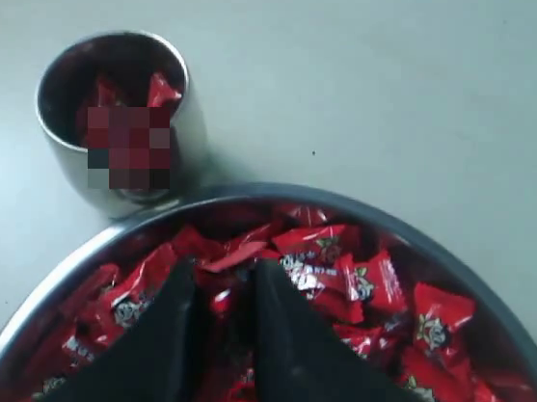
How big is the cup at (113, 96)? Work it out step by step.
True span ≈ 8.3 cm
Edge pixels: (92, 36), (152, 204)
Span in the image = √((152 − 92)² + (204 − 36)²) = 178 px
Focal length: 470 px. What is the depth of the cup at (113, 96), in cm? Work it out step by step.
Distance from the camera = focal length × true span / span in the image = 470 × 8.3 / 178 = 21.9 cm
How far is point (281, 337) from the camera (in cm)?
8.1
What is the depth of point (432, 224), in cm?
25.0
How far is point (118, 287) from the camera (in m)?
0.204
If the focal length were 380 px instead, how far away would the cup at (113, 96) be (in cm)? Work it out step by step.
Distance from the camera = focal length × true span / span in the image = 380 × 8.3 / 178 = 17.7 cm
